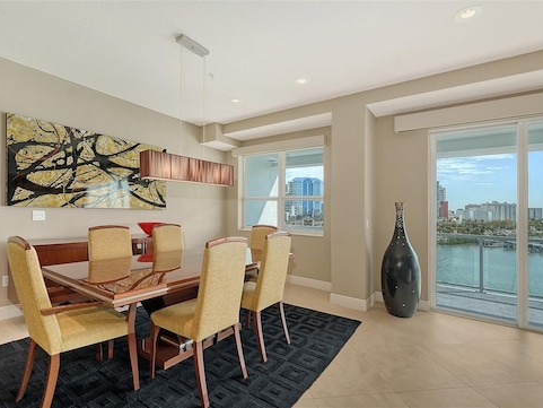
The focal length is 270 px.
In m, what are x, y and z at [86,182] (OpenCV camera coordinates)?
(-2.34, -0.27, 3.40)

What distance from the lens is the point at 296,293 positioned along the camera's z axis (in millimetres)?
4080

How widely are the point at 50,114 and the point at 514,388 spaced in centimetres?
505

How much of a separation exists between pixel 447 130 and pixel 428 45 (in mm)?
1278

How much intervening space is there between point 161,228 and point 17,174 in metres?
1.59

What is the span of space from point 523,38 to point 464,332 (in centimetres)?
279

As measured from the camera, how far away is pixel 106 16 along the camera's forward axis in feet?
7.04

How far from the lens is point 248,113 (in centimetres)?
428

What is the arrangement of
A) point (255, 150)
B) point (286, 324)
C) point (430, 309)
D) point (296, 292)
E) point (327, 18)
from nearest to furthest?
point (327, 18), point (286, 324), point (430, 309), point (296, 292), point (255, 150)

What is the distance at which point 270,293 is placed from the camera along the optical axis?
2.36 metres

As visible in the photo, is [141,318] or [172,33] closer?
[172,33]

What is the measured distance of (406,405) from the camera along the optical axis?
178cm

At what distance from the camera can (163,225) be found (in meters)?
3.22

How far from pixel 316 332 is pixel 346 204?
1612 millimetres

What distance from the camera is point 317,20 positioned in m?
2.19

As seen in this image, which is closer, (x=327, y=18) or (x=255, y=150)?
(x=327, y=18)

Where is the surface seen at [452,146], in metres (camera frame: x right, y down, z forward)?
(2.27, -0.72, 3.46)

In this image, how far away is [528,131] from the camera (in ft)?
9.82

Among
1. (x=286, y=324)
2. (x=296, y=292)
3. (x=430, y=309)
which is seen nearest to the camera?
(x=286, y=324)

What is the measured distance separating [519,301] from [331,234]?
2.14 m

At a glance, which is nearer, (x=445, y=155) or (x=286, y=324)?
(x=286, y=324)

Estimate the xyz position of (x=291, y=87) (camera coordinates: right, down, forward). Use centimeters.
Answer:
(25, -144, 338)

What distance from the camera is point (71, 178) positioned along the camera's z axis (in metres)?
3.27
